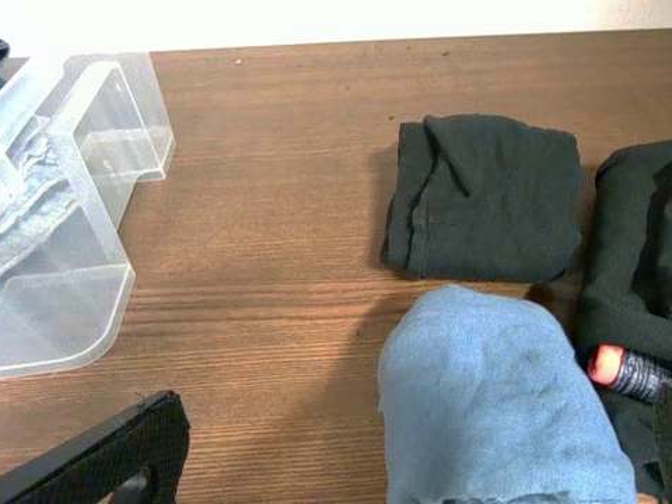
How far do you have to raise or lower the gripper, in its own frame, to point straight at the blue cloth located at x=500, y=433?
0.049 m down
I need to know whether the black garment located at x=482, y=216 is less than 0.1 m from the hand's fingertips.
no
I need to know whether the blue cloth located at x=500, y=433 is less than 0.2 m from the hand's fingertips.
yes
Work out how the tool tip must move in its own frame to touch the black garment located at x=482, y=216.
0.047 m to the right, 0.025 m down, 0.188 m forward
